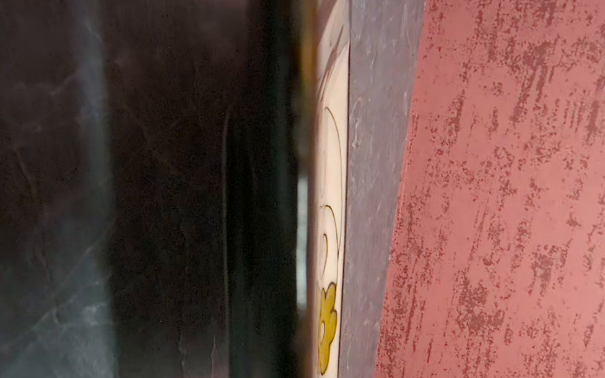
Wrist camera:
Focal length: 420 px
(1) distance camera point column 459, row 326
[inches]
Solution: 22.8
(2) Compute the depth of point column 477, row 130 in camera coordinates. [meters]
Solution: 0.509
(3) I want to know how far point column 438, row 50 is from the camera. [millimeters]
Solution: 504
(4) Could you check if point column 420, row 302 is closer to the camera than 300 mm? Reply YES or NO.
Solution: NO.
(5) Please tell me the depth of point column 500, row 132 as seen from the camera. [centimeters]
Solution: 49.9
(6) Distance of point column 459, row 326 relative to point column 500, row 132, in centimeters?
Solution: 24.3
